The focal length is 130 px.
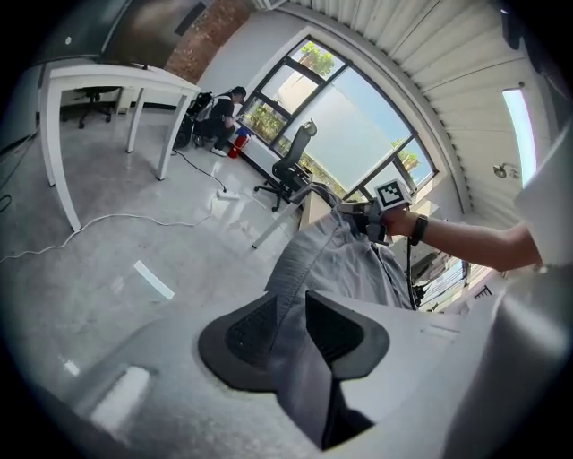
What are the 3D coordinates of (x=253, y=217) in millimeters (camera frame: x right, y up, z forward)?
(-356, 92, 1363)

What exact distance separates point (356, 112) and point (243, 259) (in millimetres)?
2729

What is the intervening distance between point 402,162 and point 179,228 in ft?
10.728

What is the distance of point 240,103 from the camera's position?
5.802ft

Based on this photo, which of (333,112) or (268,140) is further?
(268,140)

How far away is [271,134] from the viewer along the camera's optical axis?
218.0cm

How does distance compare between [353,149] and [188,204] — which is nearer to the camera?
[188,204]

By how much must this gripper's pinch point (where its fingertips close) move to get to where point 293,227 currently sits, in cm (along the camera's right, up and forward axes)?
(5.5, 4.1, 166.6)

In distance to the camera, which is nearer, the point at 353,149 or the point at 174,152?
the point at 174,152

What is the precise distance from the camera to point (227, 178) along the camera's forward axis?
4.820ft

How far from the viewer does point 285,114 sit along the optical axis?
193.5cm

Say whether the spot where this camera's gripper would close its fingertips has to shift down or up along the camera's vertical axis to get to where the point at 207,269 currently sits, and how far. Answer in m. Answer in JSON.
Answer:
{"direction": "down", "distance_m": 0.214}

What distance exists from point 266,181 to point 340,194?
1430mm

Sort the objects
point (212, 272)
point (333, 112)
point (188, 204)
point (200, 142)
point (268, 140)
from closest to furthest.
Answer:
1. point (212, 272)
2. point (188, 204)
3. point (200, 142)
4. point (333, 112)
5. point (268, 140)

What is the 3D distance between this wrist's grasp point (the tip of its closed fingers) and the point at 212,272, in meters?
0.843

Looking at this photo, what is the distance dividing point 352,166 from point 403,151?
3.375ft

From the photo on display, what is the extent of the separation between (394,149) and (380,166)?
41.6 cm

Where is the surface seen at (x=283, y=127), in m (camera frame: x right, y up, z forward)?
(-0.088, 1.702, 2.032)

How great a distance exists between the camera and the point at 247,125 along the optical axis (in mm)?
2159

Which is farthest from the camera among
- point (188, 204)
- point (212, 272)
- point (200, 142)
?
point (200, 142)

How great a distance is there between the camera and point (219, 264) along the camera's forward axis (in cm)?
82.5

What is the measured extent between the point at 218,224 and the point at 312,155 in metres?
2.024

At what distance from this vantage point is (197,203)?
974 millimetres

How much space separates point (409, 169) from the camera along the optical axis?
1936mm

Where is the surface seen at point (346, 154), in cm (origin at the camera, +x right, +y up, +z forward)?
(103.0, 126.4, 211.5)

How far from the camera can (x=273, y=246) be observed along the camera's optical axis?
4.234 feet

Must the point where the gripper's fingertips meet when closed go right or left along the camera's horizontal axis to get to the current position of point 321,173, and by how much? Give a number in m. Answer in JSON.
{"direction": "right", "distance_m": 0.612}
